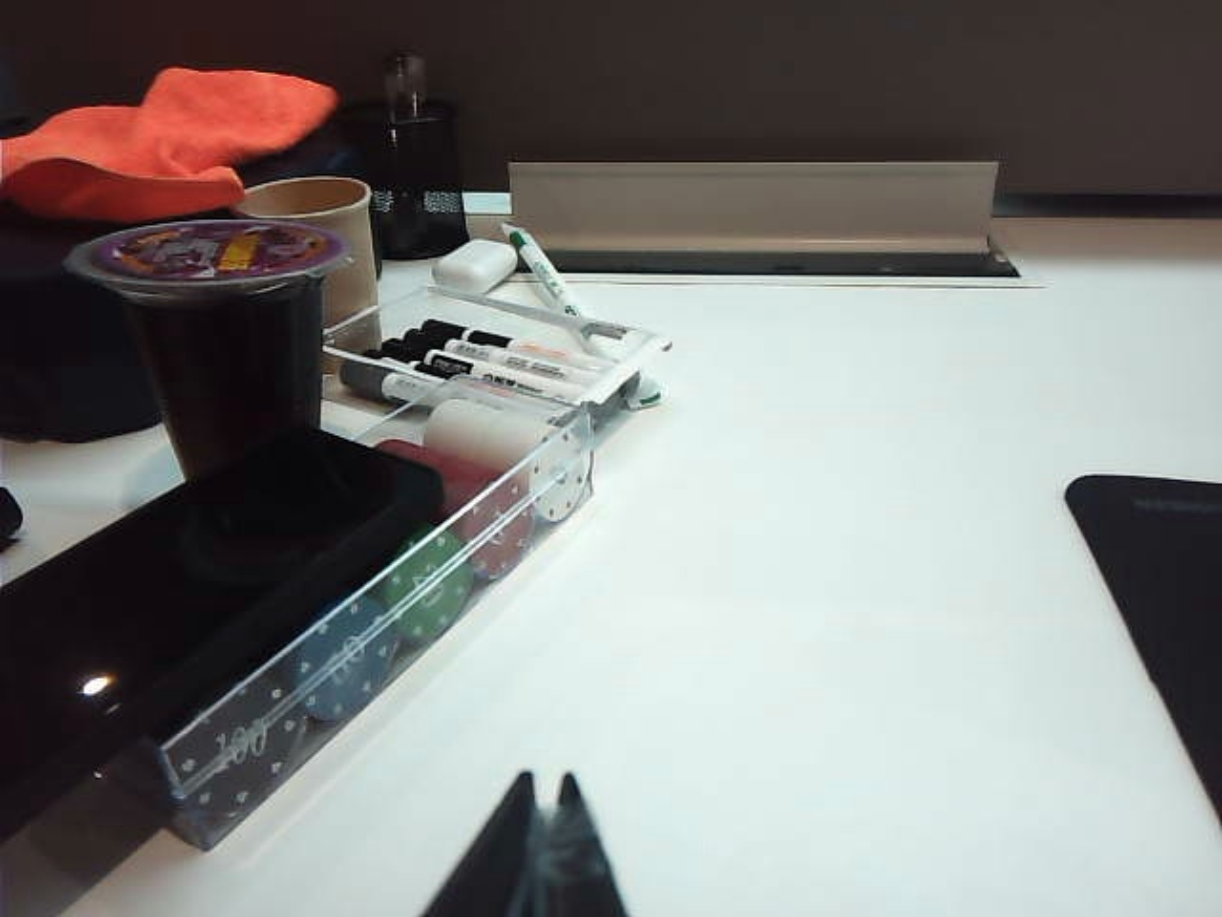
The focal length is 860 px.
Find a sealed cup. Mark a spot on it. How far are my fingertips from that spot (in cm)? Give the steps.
Where the fingertips would meet: at (542, 808), depth ~ 9.5 cm
Sealed cup: at (220, 335), depth ~ 29.5 cm
Ahead = object depth - fingertip depth = 29.5 - 9.5 = 20.0 cm
Right of the fingertips ~ -12.9 cm
Down from the fingertips ~ -8.1 cm
Distance = sqrt(ahead**2 + right**2 + down**2) = sqrt(20.0**2 + (-12.9)**2 + (-8.1)**2) = 25.1 cm
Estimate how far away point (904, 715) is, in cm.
27.1
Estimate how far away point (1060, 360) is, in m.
0.476
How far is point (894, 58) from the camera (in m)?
0.631
